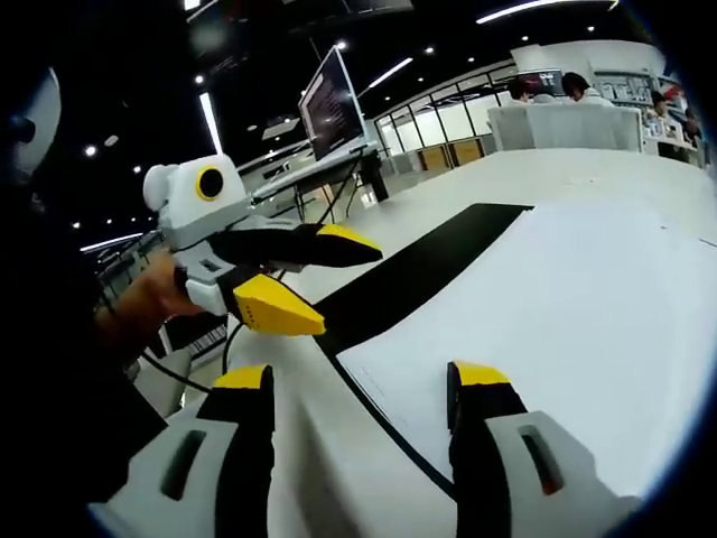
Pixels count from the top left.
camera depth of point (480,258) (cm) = 21
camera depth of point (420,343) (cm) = 15
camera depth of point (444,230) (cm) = 30
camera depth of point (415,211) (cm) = 43
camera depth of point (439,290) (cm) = 19
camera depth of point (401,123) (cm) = 519
